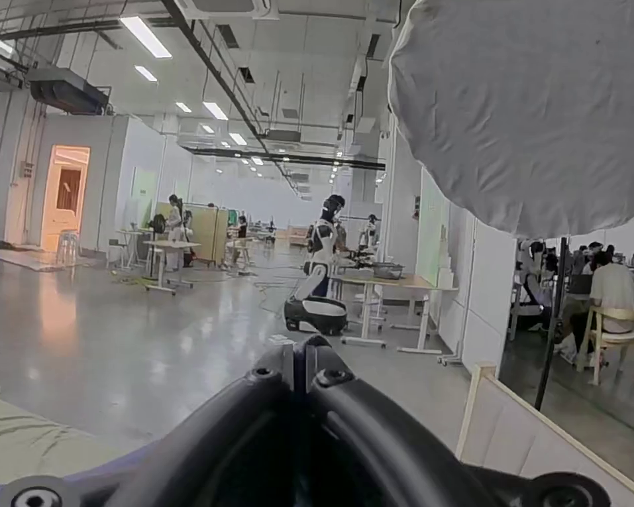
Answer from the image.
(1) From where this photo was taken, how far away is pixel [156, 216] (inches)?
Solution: About 235.9 inches
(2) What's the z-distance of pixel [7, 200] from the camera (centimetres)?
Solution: About 564.4 centimetres
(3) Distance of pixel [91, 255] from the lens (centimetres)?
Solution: About 641.1 centimetres
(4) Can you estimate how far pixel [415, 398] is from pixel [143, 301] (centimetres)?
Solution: About 364.7 centimetres
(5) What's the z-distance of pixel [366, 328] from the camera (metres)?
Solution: About 4.314 metres
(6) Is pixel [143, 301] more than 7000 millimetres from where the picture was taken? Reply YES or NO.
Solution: NO
